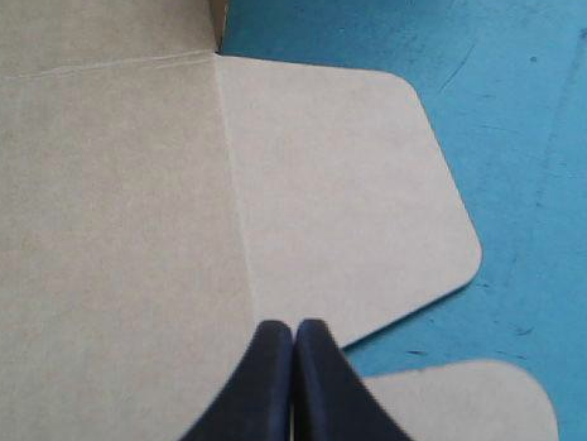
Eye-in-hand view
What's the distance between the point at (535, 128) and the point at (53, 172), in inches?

About 9 in.

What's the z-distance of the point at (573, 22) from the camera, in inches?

About 14 in.

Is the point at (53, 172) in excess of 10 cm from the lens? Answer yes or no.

Yes.

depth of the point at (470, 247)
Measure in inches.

About 11 in.

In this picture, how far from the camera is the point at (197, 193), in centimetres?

About 28 cm.

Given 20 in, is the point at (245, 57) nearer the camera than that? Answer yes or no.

Yes.

